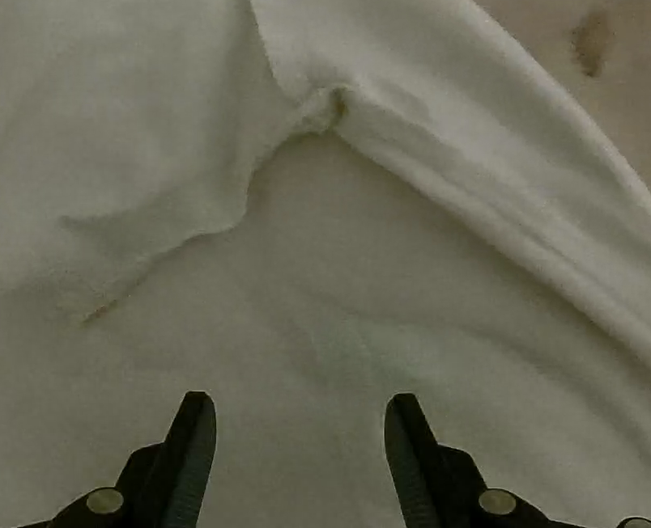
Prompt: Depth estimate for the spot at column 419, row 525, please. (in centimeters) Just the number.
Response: 8.3

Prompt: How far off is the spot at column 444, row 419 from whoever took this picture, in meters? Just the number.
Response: 0.138

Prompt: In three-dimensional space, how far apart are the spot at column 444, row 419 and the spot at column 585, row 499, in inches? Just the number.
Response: 2.2

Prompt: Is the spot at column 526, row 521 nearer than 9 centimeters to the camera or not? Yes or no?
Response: Yes

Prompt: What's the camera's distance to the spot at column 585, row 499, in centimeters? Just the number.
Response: 12.8

